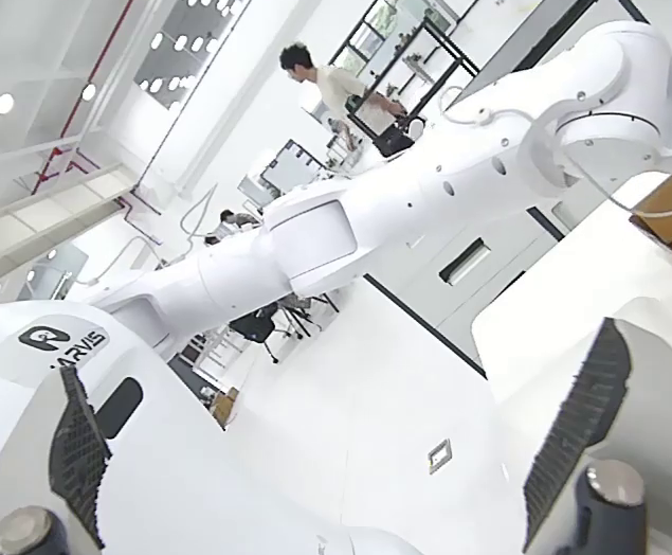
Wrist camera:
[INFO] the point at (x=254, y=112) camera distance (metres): 5.96
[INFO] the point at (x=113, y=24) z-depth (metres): 5.86
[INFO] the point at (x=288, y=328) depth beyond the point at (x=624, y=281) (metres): 3.92
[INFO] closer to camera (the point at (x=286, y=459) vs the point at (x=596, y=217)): point at (x=596, y=217)
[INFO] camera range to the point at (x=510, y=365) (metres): 0.77
